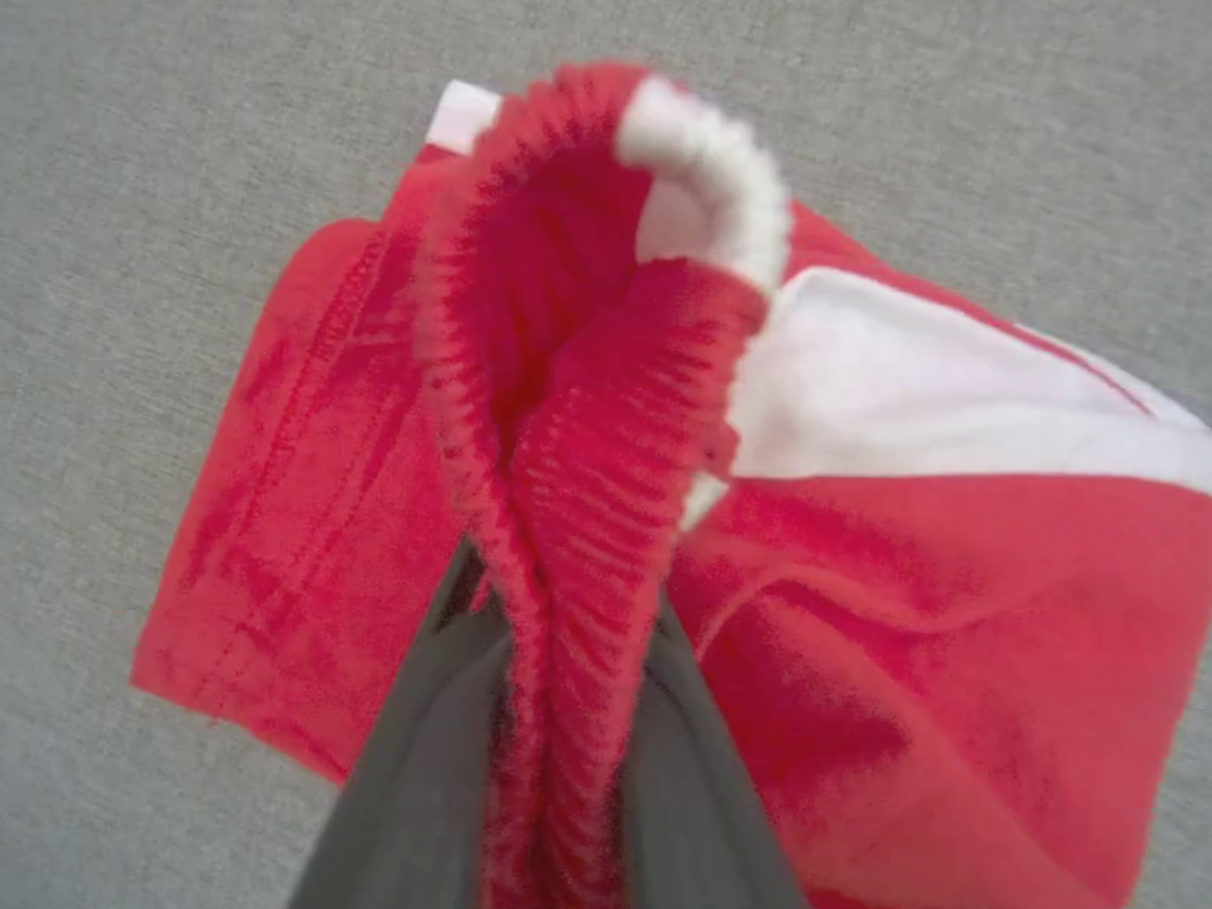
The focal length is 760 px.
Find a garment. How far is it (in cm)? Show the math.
Position in the image: (941, 516)
Edges: (255, 335), (1130, 890)
Size in pixels = √((1130 − 255)² + (890 − 335)²) = 1036 px
Actual size ≈ 20.5 cm
Depth = focal length × actual size / size in pixels = 760 × 20.5 / 1036 = 15.0 cm
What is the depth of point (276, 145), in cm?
17.7
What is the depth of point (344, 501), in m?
0.167
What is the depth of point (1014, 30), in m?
0.156
